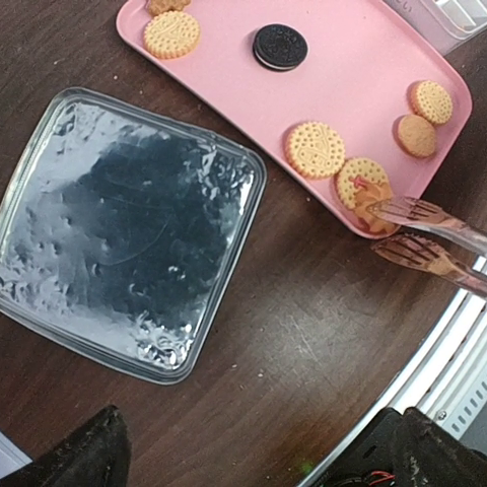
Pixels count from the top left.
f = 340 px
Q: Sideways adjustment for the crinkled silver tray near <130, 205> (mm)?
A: 97 millimeters to the left
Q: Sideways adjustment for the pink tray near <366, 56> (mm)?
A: 99 millimeters to the right
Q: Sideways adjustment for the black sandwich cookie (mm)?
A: 15 millimeters to the right
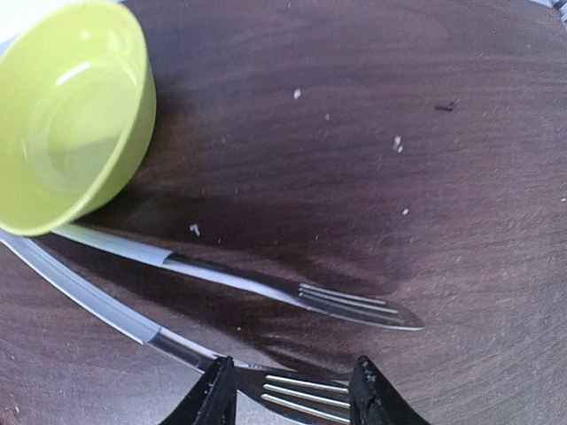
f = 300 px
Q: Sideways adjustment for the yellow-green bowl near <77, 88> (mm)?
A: 121 millimeters to the left
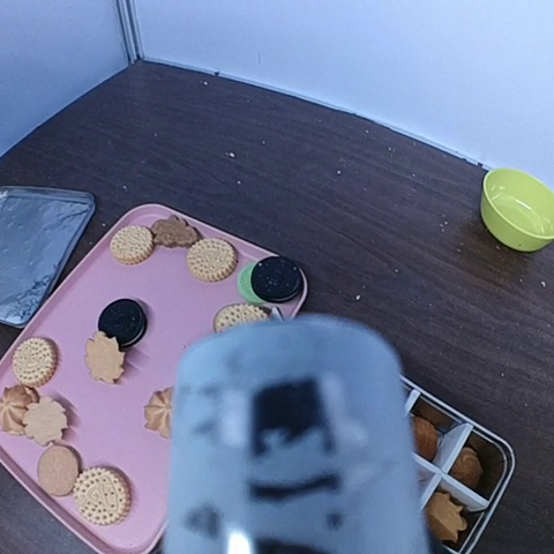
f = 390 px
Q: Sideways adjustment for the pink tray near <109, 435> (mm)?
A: 155 millimeters to the left
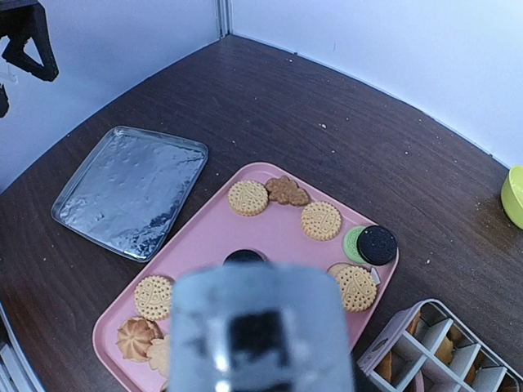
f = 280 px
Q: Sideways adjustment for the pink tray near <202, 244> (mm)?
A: 73 millimeters to the left
